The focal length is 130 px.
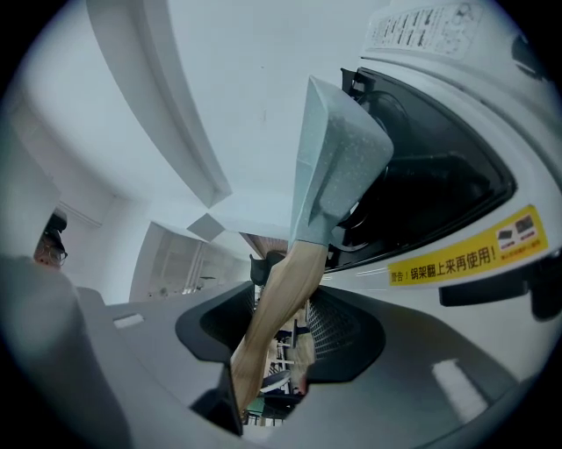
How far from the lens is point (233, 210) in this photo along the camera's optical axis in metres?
0.97

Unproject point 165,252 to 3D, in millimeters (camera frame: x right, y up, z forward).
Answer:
(-2376, -629, 2173)

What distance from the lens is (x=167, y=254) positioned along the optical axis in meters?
2.22

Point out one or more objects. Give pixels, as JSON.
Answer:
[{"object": "pan", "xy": [338, 149]}, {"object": "handle", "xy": [277, 307]}]

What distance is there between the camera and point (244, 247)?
2.84m

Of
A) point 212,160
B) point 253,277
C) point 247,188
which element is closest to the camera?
point 212,160

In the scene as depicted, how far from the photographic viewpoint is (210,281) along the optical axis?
161.16 inches

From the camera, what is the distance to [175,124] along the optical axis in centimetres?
46.6

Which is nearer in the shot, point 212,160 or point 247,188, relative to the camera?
point 212,160

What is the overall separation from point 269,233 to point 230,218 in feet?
1.22

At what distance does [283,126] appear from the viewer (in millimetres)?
480

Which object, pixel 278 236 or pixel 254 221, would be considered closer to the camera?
pixel 254 221

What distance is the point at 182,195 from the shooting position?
32.42 inches

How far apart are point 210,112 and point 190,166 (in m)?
0.38

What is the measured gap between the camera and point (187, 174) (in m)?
0.67

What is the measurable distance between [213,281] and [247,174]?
16.235 ft

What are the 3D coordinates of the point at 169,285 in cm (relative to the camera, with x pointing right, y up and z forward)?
(-248.8, -143.0, 226.9)

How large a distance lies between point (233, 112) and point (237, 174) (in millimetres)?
406
